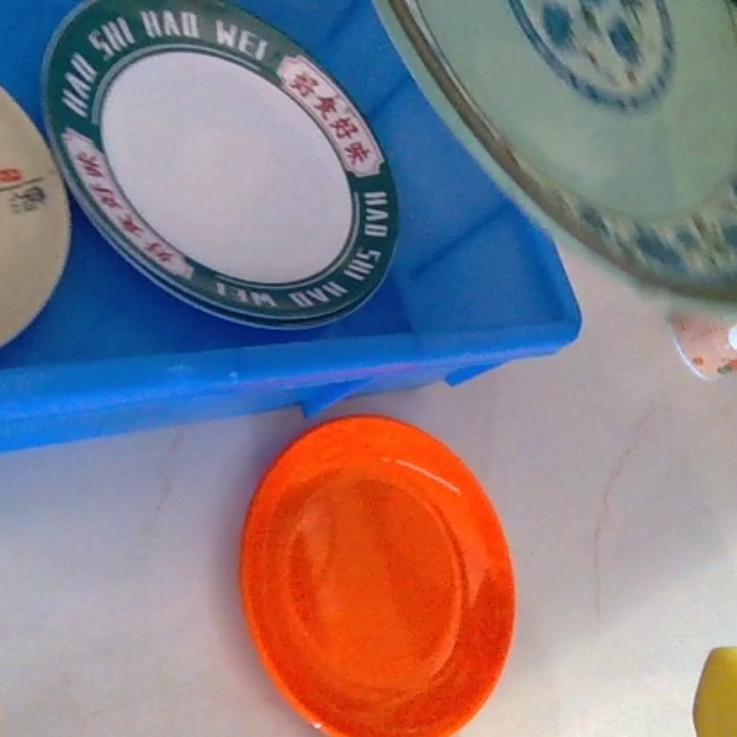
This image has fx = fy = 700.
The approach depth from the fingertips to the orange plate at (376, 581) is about eight inches.
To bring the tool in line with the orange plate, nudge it right.
